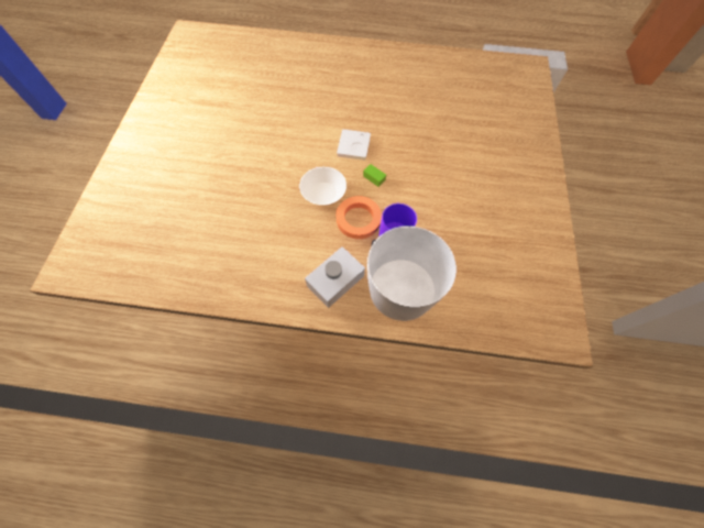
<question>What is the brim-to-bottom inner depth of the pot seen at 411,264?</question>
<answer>5 inches</answer>
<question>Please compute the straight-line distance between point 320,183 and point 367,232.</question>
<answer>8 inches</answer>
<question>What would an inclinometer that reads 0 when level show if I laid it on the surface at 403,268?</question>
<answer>0°</answer>
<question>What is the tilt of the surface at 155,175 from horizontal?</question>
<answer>0°</answer>
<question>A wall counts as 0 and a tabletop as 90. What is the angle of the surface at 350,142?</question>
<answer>85°</answer>
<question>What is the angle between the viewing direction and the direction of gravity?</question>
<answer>25°</answer>
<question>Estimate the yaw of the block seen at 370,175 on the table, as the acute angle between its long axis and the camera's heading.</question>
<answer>50°</answer>
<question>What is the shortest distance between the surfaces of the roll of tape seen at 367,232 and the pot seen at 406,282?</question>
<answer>3 inches</answer>
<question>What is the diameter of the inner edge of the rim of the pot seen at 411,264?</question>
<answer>7 inches</answer>
